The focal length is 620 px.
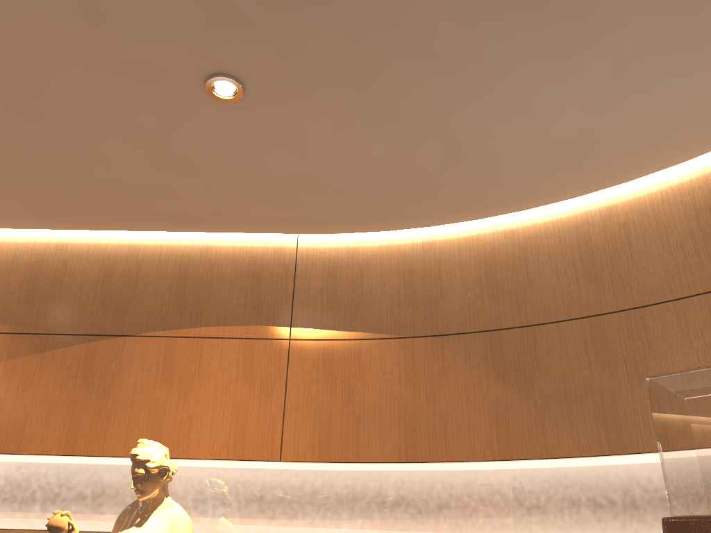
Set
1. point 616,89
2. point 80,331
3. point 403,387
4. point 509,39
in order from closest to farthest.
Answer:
point 509,39
point 616,89
point 403,387
point 80,331

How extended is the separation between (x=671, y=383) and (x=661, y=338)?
0.95 m

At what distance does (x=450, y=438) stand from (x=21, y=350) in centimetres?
273

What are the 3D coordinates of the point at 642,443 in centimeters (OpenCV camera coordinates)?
(141, 87, 303)

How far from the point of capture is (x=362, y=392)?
146 inches

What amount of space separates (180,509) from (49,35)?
220 centimetres

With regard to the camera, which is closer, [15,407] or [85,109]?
[85,109]

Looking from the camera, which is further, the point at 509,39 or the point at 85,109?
the point at 85,109

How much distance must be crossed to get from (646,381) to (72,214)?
11.3ft

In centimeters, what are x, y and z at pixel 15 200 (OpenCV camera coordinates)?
(-212, -41, 384)

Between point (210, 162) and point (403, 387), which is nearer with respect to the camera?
point (210, 162)

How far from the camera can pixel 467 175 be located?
11.4ft

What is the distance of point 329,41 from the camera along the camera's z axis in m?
2.61

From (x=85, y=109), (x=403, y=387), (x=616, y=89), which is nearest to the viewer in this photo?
(x=616, y=89)

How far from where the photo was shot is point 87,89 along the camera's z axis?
2923 millimetres

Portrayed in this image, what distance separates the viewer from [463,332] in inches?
146

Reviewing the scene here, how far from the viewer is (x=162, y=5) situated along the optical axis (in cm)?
247

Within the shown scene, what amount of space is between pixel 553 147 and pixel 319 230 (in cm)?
159

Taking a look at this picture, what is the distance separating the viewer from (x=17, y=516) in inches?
137

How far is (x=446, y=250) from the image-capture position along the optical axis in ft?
13.1

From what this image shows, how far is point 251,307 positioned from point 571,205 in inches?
83.0

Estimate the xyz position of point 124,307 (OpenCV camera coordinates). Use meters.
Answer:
(-1.51, 0.27, 4.02)

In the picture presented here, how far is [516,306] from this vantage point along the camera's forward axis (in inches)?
144
